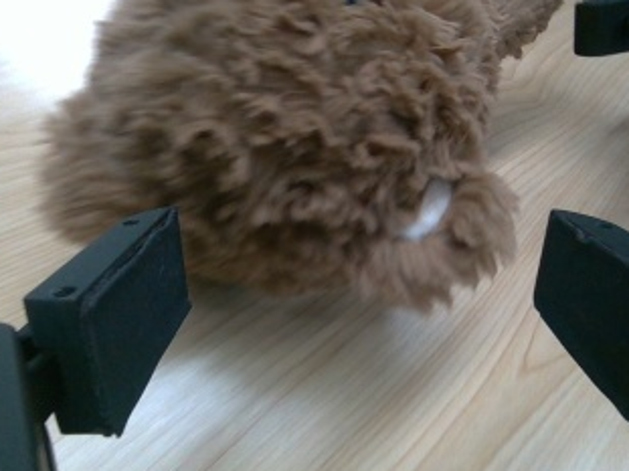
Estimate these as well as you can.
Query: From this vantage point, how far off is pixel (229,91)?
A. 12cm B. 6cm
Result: A.
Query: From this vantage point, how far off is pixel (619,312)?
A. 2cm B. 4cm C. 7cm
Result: C.
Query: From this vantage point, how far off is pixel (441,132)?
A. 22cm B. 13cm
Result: B.
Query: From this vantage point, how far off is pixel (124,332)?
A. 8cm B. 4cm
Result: A.
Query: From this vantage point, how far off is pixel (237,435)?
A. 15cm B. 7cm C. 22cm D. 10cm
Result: A.
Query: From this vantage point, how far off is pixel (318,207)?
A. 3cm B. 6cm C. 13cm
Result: C.
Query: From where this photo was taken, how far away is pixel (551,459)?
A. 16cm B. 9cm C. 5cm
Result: A.
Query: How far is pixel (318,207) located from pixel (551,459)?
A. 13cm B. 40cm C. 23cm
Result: A.
